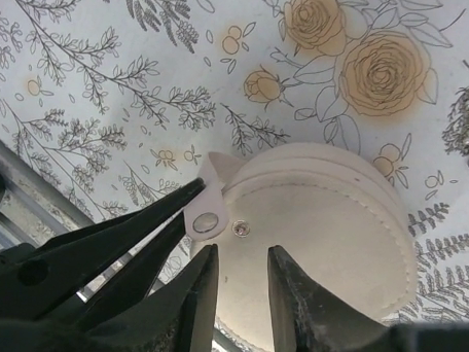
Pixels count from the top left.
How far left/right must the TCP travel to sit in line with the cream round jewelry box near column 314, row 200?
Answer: 2.8 cm to the right
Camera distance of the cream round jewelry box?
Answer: 16.1 cm
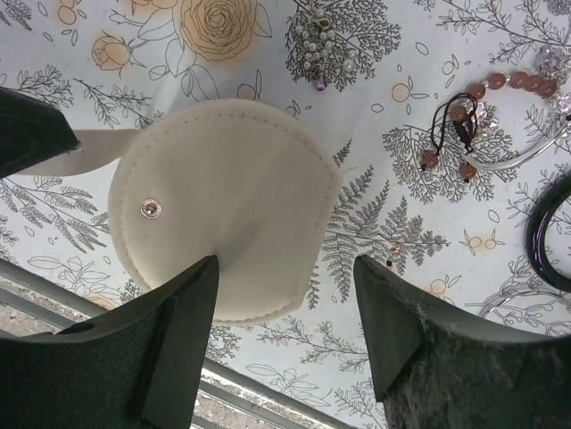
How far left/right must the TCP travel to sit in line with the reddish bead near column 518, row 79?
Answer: 11.5 cm to the right
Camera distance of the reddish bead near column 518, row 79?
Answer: 17.1 cm
